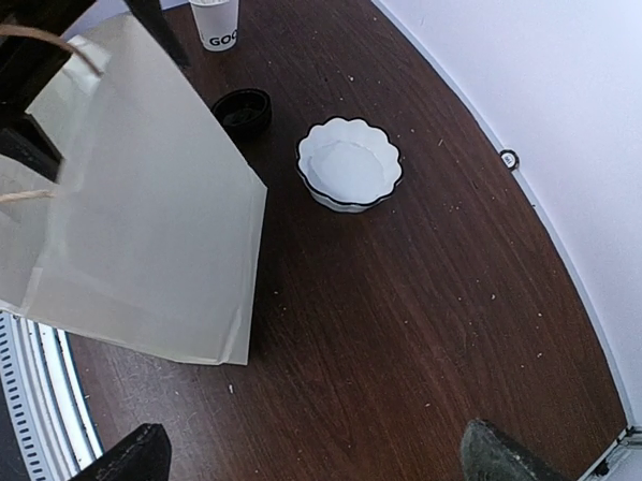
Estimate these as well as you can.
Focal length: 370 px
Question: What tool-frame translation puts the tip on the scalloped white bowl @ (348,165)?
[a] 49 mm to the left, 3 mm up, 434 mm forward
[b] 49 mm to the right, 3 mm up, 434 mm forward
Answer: b

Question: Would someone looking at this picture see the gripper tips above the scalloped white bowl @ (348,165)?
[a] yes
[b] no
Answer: b

